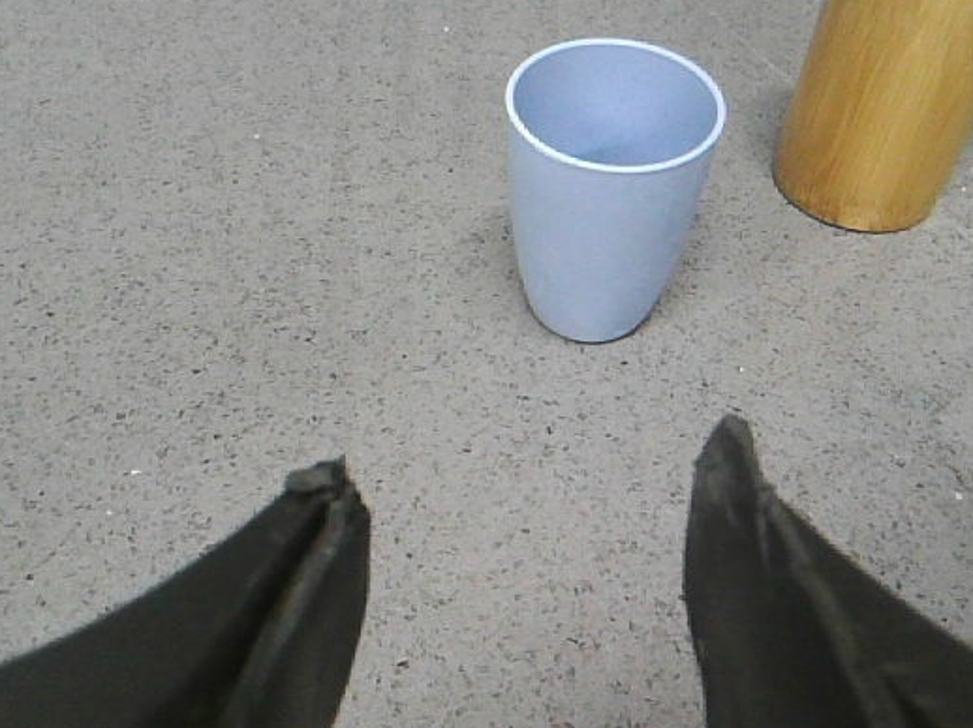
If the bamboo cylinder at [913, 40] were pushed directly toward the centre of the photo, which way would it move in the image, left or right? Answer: Left.
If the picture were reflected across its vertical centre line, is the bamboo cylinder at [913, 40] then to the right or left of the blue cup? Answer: Left.
